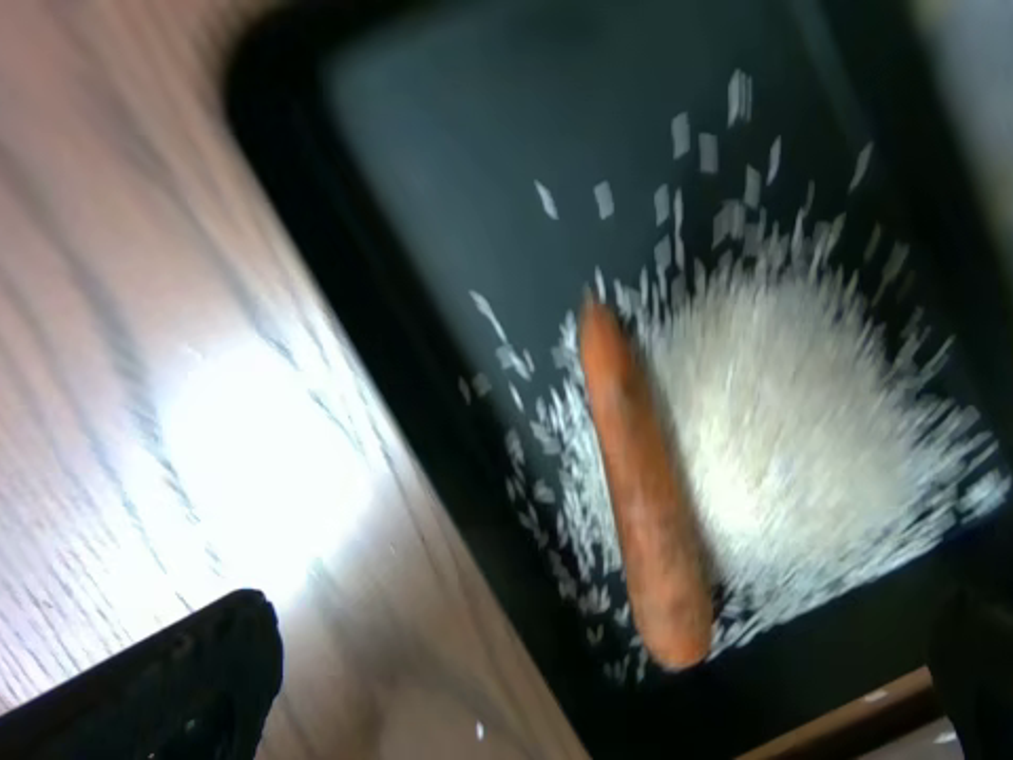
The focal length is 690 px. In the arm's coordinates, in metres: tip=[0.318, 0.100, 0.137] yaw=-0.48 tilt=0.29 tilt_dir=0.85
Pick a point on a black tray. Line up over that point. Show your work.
Black tray: at (408, 108)
Spot straight below the gripper: (565, 400)
Error right in the image ≈ -0.052 m
Error up in the image ≈ 0.098 m
Image right, in the arm's axes = (cos(yaw), sin(yaw)) = (cos(-0.48), sin(-0.48)) = (0.887, -0.462)
Image up, in the arm's axes = (-sin(yaw), cos(yaw)) = (0.462, 0.887)
Move = error right × image right + error up × image up = -0.052 × (0.887, -0.462) + 0.098 × (0.462, 0.887) = (-0.001, 0.111) m
Goal = tip + move = (0.318, 0.100) + (-0.001, 0.111) = (0.317, 0.211) m
Distance to move = √((-0.001)² + 0.111²) = 0.111 m
Lined up to begin with (within 0.02 m)? 0.111 ≥ 0.02, so no
